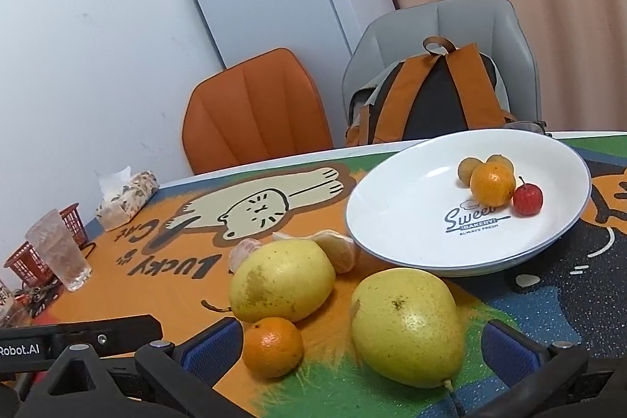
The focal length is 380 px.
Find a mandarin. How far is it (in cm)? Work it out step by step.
Pixel: (272, 347)
Edge pixels: (258, 321), (286, 375)
Span in pixels = sqrt((286 - 258)^2 + (375 - 321)^2) = 61 px
Physical span ≈ 4.1 cm
Distance from the camera = focal length * physical span / span in pixels = 380 * 4.1 / 61 = 25.5 cm
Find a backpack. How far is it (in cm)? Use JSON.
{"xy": [440, 94], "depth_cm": 68.4}
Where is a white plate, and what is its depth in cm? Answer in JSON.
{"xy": [400, 221], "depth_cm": 33.4}
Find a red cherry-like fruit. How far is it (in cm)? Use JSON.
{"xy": [527, 199], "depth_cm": 28.5}
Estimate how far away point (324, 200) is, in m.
0.44
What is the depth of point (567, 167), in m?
0.28
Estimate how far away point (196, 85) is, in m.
1.14
